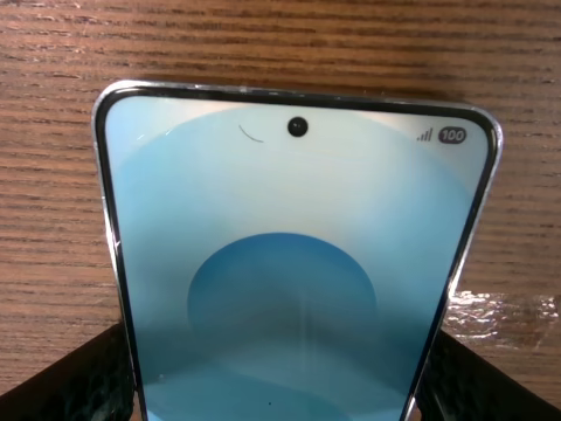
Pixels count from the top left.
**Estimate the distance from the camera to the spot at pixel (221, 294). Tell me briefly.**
It's about 7.6 cm away.

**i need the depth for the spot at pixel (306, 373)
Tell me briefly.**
Estimated at 8.5 cm.

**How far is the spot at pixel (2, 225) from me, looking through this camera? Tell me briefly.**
The depth is 8.1 cm.

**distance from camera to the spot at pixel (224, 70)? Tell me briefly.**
Estimated at 6.7 cm.

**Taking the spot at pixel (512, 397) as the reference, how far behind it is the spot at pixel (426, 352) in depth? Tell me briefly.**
By about 2.2 cm.

